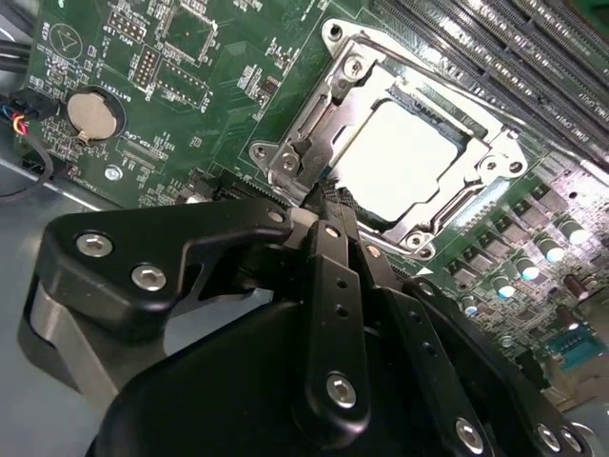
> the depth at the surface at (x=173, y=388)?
About 2.3 inches.
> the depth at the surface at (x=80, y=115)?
About 6.0 inches.
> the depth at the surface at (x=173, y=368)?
About 2.4 inches.
